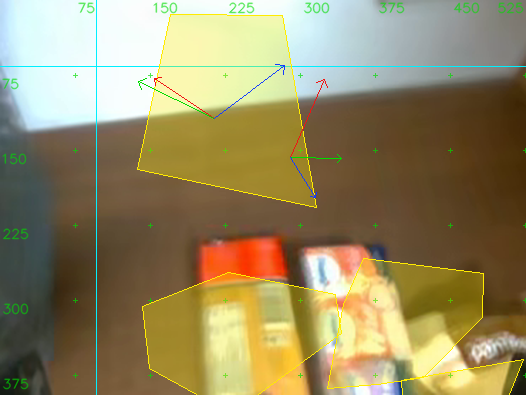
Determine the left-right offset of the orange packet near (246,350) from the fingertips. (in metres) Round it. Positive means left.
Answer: +0.03
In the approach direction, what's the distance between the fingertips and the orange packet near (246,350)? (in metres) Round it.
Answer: 0.23
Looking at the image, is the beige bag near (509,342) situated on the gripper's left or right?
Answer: right
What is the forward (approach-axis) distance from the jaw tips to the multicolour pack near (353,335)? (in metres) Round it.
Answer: 0.22
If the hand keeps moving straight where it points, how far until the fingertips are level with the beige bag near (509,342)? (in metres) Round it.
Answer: 0.23
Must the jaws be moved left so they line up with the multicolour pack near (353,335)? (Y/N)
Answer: N
